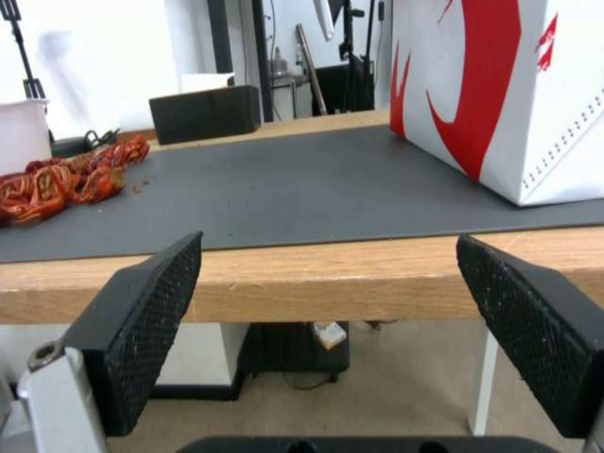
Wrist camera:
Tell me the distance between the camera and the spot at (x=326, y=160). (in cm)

That's 37.5 cm.

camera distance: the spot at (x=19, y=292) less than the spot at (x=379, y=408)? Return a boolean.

true

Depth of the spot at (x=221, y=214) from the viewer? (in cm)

Depth: 26.3 cm.

